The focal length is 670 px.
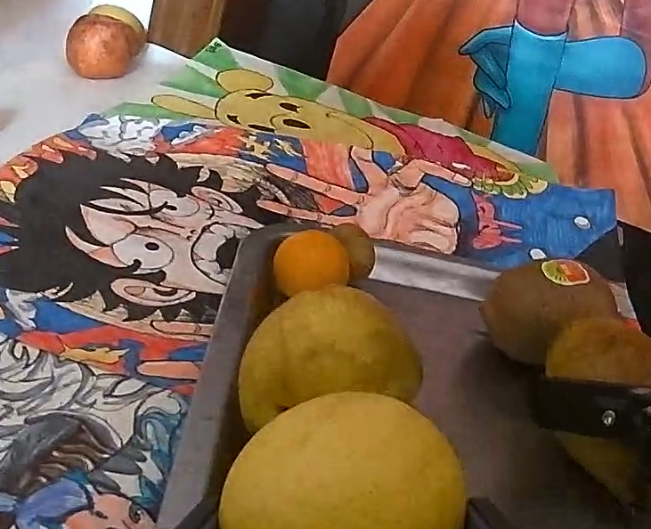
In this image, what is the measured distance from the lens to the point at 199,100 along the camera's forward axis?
0.542 m

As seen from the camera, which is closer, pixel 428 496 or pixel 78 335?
pixel 428 496

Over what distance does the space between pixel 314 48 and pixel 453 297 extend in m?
0.607

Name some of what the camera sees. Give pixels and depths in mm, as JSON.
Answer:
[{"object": "round yellow citrus fruit", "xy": [343, 509], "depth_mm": 113}, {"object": "metal tray", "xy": [453, 358], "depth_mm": 276}]

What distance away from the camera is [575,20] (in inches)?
30.56

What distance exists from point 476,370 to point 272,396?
0.120 metres

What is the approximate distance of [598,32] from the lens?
30.58 inches

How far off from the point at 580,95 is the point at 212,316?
718mm

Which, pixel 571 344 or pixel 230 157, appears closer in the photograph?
pixel 571 344

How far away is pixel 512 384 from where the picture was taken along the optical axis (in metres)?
0.268

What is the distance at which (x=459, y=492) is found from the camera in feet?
0.410

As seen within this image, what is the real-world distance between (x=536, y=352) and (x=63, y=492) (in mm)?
197

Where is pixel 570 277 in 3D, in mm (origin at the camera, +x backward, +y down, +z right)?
(-268, 4, 104)

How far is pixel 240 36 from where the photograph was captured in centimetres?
82.8

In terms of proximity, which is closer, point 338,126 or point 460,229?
point 460,229

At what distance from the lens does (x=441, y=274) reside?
1.084 feet

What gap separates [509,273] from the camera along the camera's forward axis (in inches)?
10.97

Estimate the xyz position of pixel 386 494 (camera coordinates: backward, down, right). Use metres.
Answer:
(-0.115, 0.042, 0.011)
